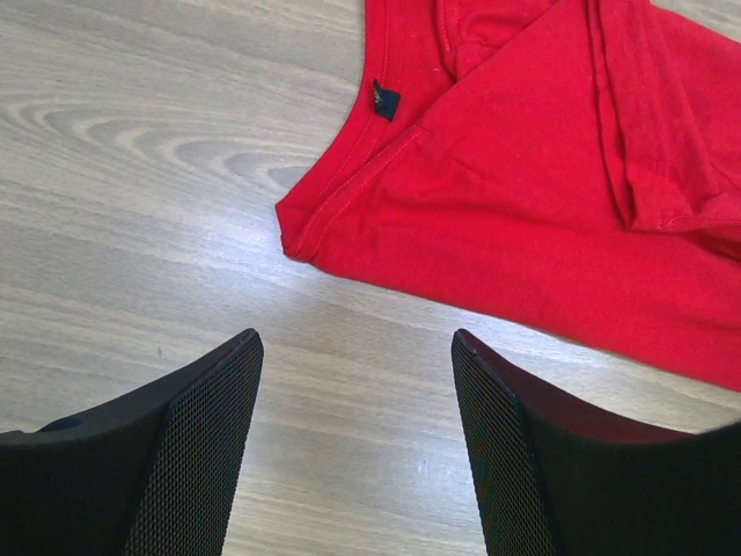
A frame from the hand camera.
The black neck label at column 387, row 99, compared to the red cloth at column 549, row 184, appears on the left side in the image.
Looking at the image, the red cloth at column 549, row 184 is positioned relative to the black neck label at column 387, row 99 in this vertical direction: down.
